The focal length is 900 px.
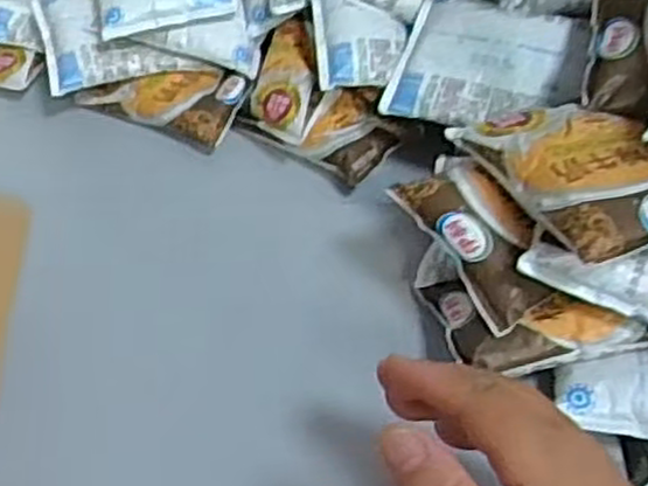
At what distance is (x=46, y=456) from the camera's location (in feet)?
1.49

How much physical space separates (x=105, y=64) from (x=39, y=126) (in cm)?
6.8

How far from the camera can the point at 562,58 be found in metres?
0.55

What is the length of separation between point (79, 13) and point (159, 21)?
0.220ft

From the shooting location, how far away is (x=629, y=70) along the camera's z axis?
0.49m

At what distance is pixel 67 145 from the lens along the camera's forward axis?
2.077ft

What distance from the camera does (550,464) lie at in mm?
328

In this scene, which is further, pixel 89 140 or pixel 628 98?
pixel 89 140

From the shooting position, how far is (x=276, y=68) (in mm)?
614

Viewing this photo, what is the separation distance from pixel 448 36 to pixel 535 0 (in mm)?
59

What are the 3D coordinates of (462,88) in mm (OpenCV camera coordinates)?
(86, -96, 560)

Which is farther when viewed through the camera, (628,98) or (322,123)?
(322,123)

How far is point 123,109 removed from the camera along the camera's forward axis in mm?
638

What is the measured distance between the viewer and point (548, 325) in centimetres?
46.8

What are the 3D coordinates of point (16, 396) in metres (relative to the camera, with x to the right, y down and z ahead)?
(-0.166, 0.083, 0.478)

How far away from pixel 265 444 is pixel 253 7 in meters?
0.33

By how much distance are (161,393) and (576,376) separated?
0.21m

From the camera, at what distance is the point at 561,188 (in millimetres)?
439

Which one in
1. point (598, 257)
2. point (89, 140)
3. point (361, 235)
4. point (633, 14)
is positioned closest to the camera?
point (598, 257)

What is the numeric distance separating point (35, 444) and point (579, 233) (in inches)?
11.36

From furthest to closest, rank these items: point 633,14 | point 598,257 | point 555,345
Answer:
point 633,14 → point 555,345 → point 598,257

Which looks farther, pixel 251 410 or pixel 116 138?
pixel 116 138

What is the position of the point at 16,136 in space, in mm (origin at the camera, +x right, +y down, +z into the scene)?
(-223, -77, 634)
